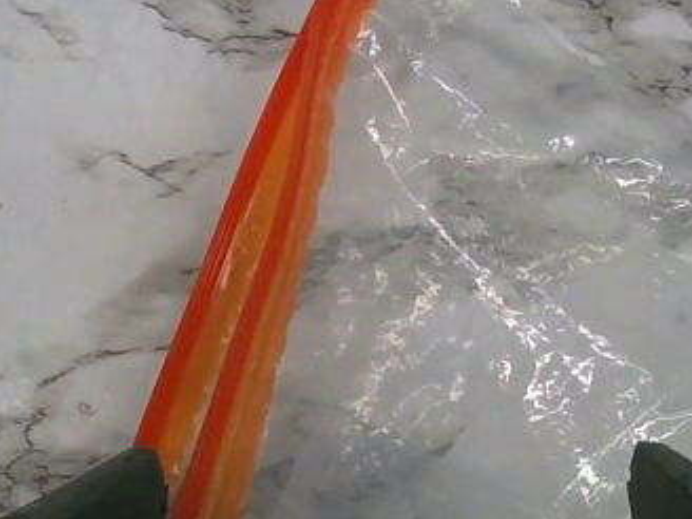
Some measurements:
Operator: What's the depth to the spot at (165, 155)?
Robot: ~0.207 metres
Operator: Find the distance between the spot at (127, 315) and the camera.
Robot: ~0.198 metres
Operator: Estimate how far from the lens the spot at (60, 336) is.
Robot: ~0.194 metres
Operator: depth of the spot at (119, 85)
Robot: ~0.208 metres
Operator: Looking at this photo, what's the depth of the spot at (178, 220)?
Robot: ~0.204 metres
